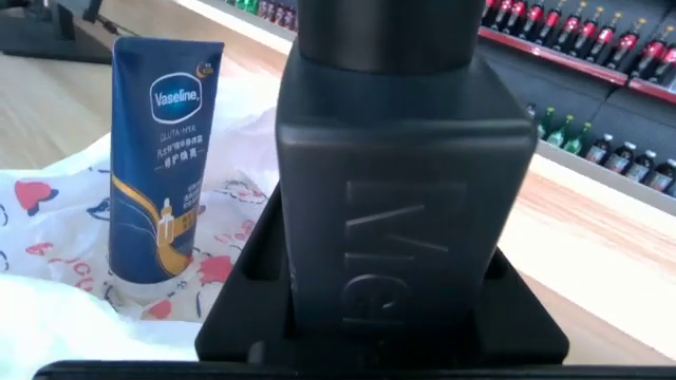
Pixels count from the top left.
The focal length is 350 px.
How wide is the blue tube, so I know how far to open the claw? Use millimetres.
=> 62 mm.
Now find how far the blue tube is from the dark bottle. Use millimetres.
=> 204 mm.
